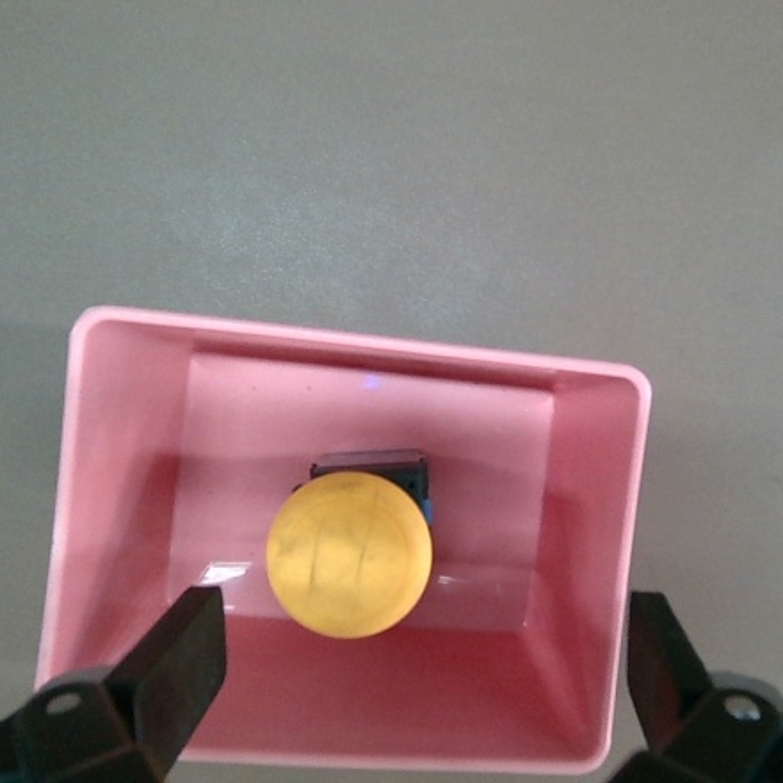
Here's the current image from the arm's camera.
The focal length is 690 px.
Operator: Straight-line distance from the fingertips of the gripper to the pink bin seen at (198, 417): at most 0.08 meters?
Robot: No
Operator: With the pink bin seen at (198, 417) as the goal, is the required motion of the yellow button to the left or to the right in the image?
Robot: left
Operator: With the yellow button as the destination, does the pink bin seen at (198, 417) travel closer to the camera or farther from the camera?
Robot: closer
